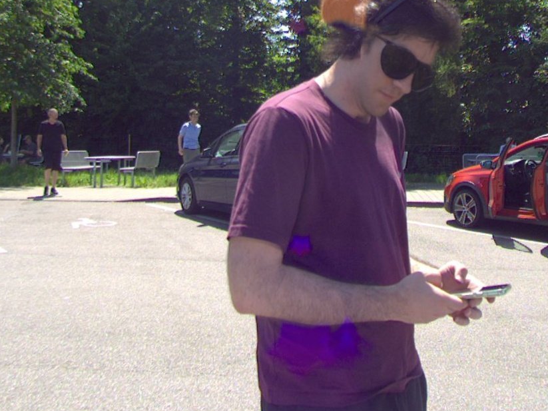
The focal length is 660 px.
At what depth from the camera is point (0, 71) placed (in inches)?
689

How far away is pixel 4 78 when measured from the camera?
17.9 metres

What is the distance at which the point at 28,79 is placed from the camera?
1803 centimetres

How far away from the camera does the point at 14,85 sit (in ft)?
57.9

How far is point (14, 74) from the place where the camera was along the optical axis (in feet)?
58.1

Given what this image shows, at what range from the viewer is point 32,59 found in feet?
60.4

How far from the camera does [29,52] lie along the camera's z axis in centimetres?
1768

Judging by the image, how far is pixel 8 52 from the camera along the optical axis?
18539 mm
